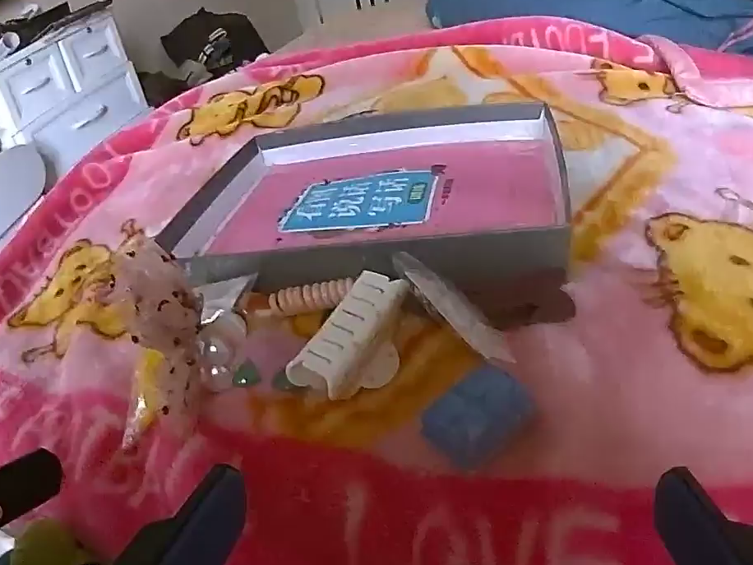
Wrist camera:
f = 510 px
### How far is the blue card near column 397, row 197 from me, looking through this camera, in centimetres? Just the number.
40

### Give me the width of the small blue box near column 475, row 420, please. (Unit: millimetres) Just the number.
45

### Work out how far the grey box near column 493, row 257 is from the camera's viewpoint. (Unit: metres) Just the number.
0.29

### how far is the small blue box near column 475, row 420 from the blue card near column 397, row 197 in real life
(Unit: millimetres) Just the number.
243

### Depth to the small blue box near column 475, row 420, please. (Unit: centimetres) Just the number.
21

